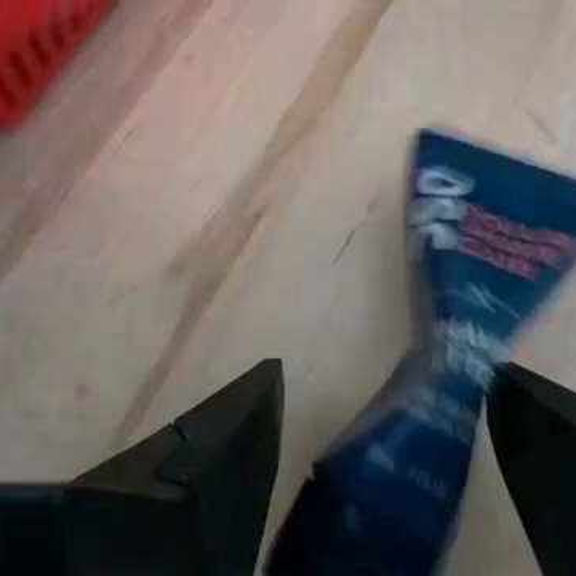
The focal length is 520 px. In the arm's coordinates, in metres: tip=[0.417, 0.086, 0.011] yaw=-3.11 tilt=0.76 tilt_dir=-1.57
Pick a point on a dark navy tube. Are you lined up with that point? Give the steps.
Dark navy tube: at (482, 240)
Spot straight below the gripper: (377, 385)
Gap right in the picture ~ 0.020 m
Gap up in the picture ~ 0.024 m
Picture right, in the arm's axes = (cos(yaw), sin(yaw)) = (cos(-3.11), sin(-3.11)) = (-1.000, -0.032)
Picture up, in the arm's axes = (-sin(yaw), cos(yaw)) = (0.032, -1.000)
Move = gap right * picture right + gap up * picture up = 0.020 * (-1.000, -0.032) + 0.024 * (0.032, -1.000) = (-0.019, -0.025) m
New position = tip + move = (0.417, 0.086) + (-0.019, -0.025) = (0.398, 0.061) m
Distance to move = sqrt((-0.019)**2 + (-0.025)**2) = 0.031 m
Lined up (within 0.02 m)? 0.031 >= 0.02, so no
